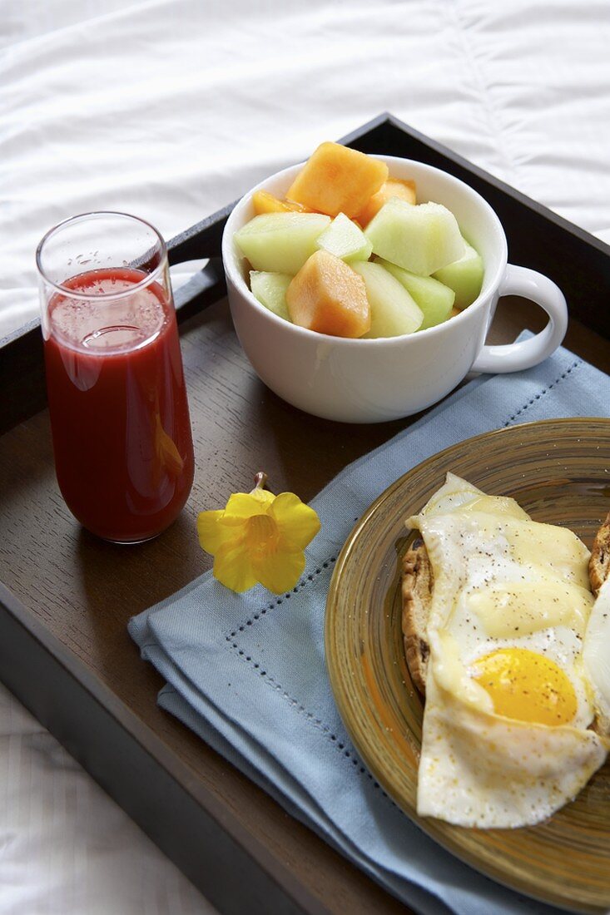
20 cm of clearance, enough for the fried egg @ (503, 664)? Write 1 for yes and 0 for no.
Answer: 1
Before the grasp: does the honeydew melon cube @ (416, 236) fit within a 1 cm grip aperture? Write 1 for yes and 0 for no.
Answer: 0
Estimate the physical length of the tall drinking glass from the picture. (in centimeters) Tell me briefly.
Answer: 12.5 cm end to end.
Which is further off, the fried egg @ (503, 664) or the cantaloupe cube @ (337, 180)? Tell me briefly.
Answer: The cantaloupe cube is deeper.
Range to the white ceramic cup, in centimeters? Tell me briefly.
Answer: Its depth is about 64.6 cm.
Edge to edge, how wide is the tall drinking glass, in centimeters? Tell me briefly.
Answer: Around 5.1 cm, I'd say.
